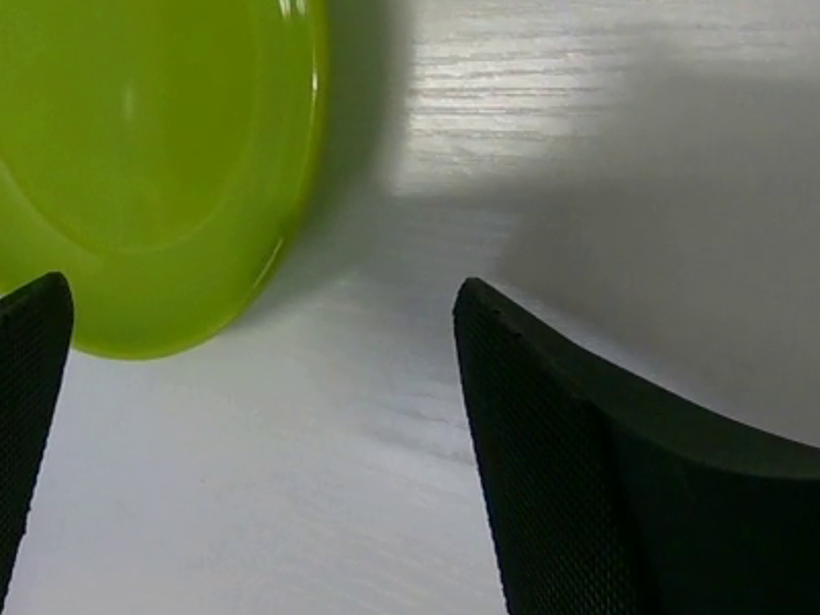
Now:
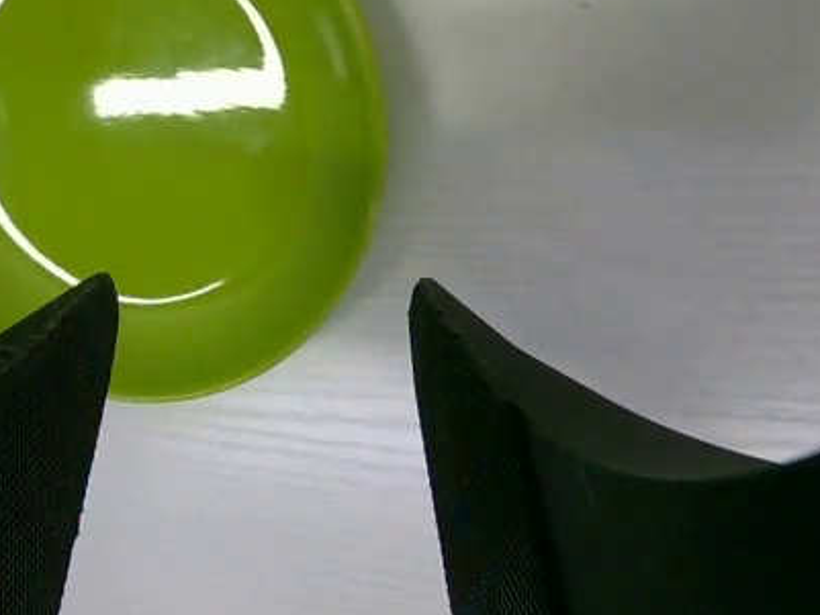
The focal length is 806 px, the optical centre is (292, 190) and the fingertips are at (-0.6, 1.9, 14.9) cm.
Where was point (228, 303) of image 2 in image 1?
[194, 257]
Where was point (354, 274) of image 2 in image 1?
[301, 239]
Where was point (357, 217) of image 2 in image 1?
[303, 177]
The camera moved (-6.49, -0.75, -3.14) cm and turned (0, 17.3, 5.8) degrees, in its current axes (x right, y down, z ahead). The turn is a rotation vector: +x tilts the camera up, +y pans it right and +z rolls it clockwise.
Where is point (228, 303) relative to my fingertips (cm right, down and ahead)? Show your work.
Match in image 1: (194, 257)
Lens distortion: small
With the camera's turn undone = (194, 257) rotated by (0, -17.3, -5.8) degrees = (-62, 286)
Parallax in x = -62 − 228 = -290 px
Pixels from centre = -62 − 292 = -354 px
Depth = (focal length × move right − pixels from centre × move ahead) ÷ parallax = (806 × (-6.49) − (-354) × (-3.14)) ÷ (-290) = (-5230.94 − 1111.56) ÷ (-290) = -6342.5 ÷ (-290) = 21.9 cm
Right of the camera = (x − centre x) × depth ÷ focal length = (228 − 292) × 21.9 ÷ 806 = -1.7 cm
Down from the camera = (y − centre y) × depth ÷ focal length = (303 − 190) × 21.9 ÷ 806 = 3.1 cm
From the fingertips = (right, down, depth) − fingertips = (-1.7, 3.1, 21.9) − (-0.6, 1.9, 14.9) = (-1.1, 1.2, 7.0) cm
Would the fingertips close on that exact spot? no
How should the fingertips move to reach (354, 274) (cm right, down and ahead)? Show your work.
Match in image 1: (301, 239)
Lens distortion: small
With the camera's turn undone = (301, 239) rotated by (0, -17.3, -5.8) degrees = (57, 253)
Parallax in x = 57 − 354 = -297 px
Pixels from centre = 57 − 292 = -235 px
Depth = (focal length × move right − pixels from centre × move ahead) ÷ parallax = (806 × (-6.49) − (-235) × (-3.14)) ÷ (-297) = (-5230.94 − 737.9) ÷ (-297) = -5968.84 ÷ (-297) = 20.1 cm
Right of the camera = (x − centre x) × depth ÷ focal length = (354 − 292) × 20.1 ÷ 806 = 1.5 cm
Down from the camera = (y − centre y) × depth ÷ focal length = (274 − 190) × 20.1 ÷ 806 = 2.1 cm
From the fingertips = (right, down, depth) − fingertips = (1.5, 2.1, 20.1) − (-0.6, 1.9, 14.9) = (2.1, 0.2, 5.2) cm
Would the fingertips close on that exact spot? no
